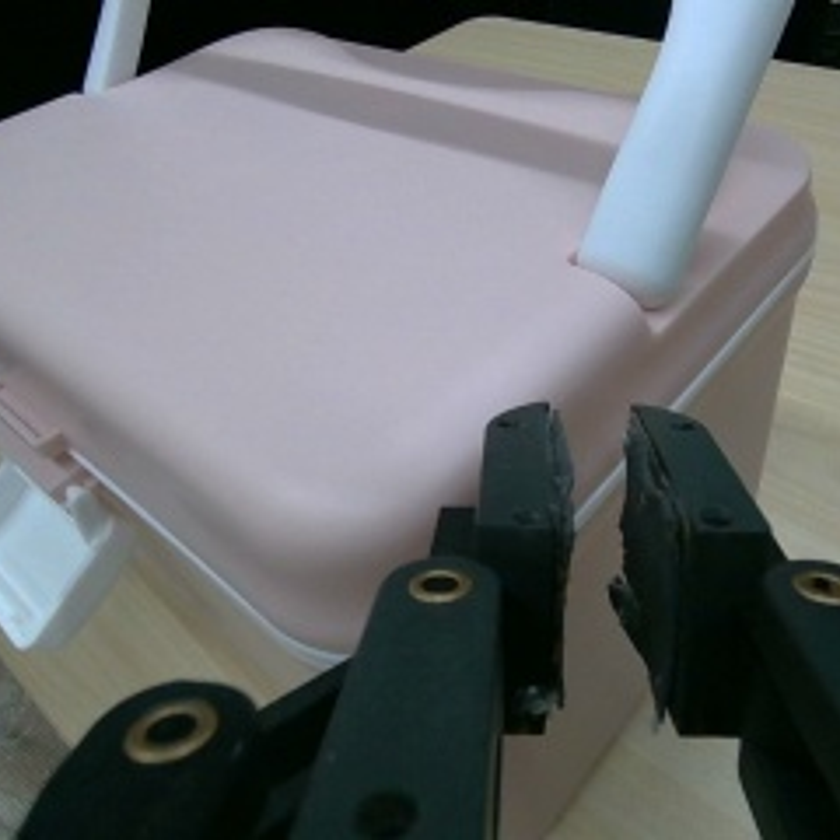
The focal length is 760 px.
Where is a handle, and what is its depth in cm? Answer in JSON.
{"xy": [687, 141], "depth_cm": 12.6}
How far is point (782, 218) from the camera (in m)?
0.161
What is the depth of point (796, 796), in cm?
6.7
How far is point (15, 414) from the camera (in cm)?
15.4
